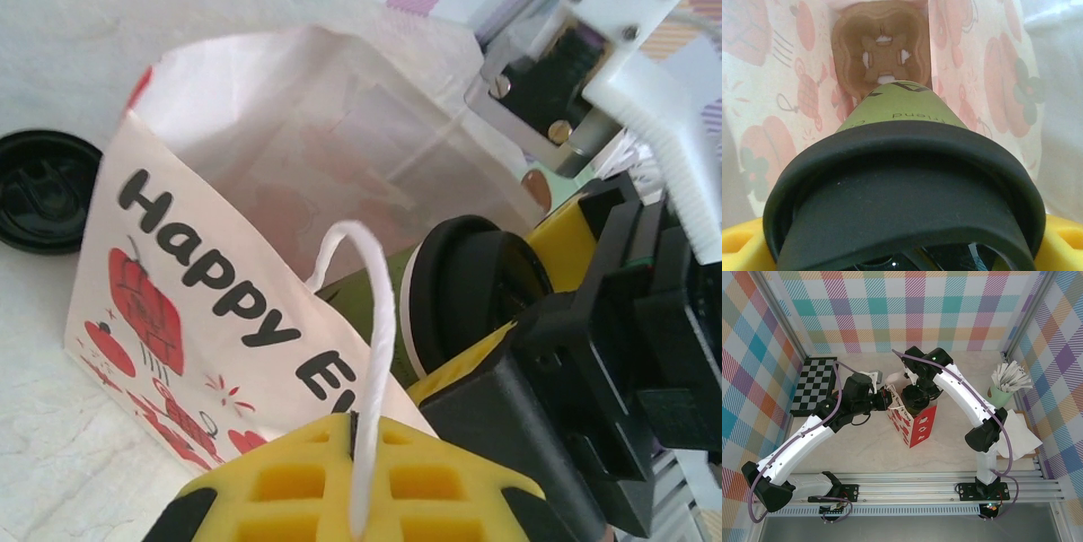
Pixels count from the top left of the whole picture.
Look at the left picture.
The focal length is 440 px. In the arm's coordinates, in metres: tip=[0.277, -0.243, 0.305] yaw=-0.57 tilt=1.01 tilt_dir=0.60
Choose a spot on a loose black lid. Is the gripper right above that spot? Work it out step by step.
Loose black lid: pixel (43, 190)
Going straight down, the gripper lands at: (145, 470)
Offset right in the image ≈ -0.106 m
Offset up in the image ≈ 0.186 m
Image right, in the arm's axes = (cos(yaw), sin(yaw)) = (cos(-0.57), sin(-0.57)) = (0.842, -0.540)
Image up, in the arm's axes = (-sin(yaw), cos(yaw)) = (0.540, 0.842)
Move = offset right * image right + offset up * image up = -0.106 * (0.842, -0.540) + 0.186 * (0.540, 0.842) = (0.011, 0.214) m
Target = tip + move = (0.277, -0.243) + (0.011, 0.214) = (0.288, -0.029) m
Length of the move = sqrt(0.011^2 + 0.214^2) = 0.214 m
Lined up (within 0.02 m)? 0.214 >= 0.02, so no
